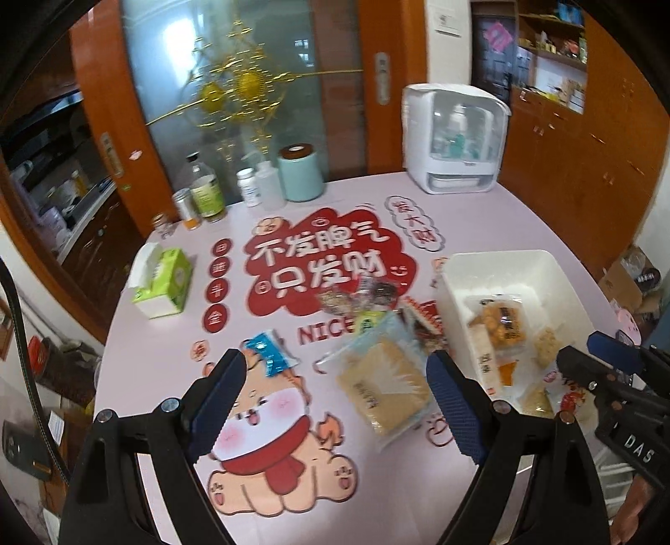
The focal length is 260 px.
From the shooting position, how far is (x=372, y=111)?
60.1cm

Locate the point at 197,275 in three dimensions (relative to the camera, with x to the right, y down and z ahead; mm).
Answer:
(-298, -19, 510)

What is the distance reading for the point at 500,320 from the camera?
1.075 feet

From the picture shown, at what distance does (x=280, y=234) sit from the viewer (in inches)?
22.38

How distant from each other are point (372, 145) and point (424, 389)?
0.671m

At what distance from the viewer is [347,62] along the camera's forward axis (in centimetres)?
49.3

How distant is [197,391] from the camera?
0.255 ft

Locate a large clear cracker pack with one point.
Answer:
[383,385]

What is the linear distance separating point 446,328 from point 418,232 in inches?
10.12

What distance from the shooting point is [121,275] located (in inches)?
48.76

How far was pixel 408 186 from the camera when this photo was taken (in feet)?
2.200

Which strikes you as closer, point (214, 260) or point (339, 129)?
point (214, 260)

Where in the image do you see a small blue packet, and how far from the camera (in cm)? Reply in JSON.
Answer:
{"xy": [270, 356], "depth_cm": 35.4}

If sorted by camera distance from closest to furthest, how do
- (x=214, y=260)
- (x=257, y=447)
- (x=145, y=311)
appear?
(x=257, y=447)
(x=145, y=311)
(x=214, y=260)

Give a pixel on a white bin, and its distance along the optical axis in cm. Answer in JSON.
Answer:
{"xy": [465, 268], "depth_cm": 38.0}

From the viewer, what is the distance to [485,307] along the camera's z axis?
13.82 inches

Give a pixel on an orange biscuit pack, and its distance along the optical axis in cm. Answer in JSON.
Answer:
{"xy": [505, 320], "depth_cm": 32.5}

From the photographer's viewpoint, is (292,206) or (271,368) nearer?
(271,368)

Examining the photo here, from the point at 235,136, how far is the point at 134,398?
0.671m

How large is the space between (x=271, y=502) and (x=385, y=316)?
30.6cm

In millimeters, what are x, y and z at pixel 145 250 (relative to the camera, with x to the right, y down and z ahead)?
(-381, -69, 419)
